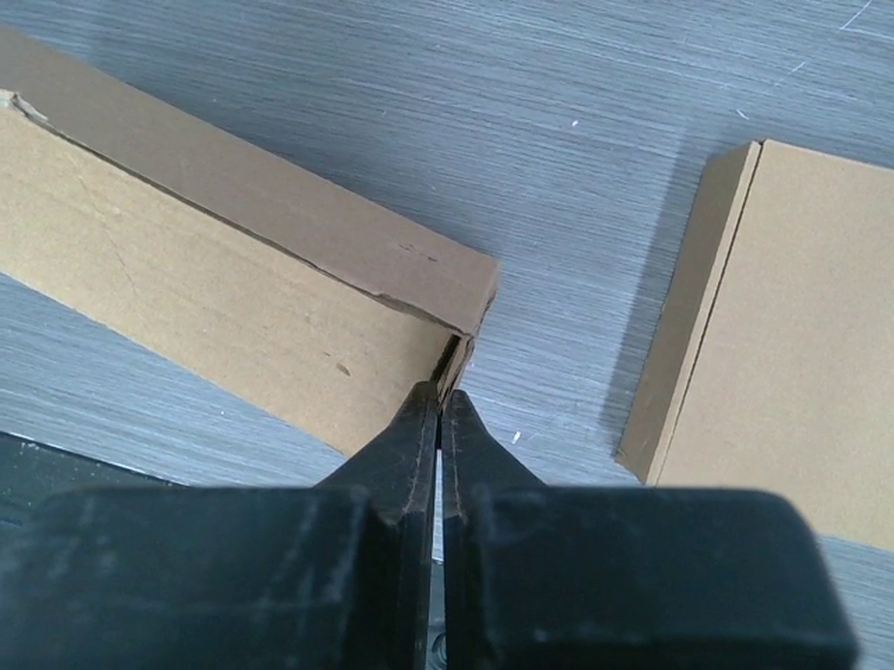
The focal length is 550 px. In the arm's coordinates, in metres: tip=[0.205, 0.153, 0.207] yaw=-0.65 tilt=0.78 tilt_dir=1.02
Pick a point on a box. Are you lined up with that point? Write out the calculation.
Box: at (764, 391)
Going straight down, the gripper lands at: (477, 333)
Gap right in the picture ≈ 0.146 m
Gap up in the picture ≈ -0.022 m
Picture right, in the arm's axes = (cos(yaw), sin(yaw)) = (cos(-0.65), sin(-0.65)) = (0.796, -0.605)
Picture up, in the arm's axes = (-sin(yaw), cos(yaw)) = (0.605, 0.796)
Move = gap right × picture right + gap up × picture up = 0.146 × (0.796, -0.605) + (-0.022) × (0.605, 0.796) = (0.103, -0.106) m
Target = tip + move = (0.205, 0.153) + (0.103, -0.106) = (0.308, 0.047) m
Distance to move = √(0.103² + (-0.106)²) = 0.148 m
Lined up (within 0.02 m)? 0.148 ≥ 0.02, so no
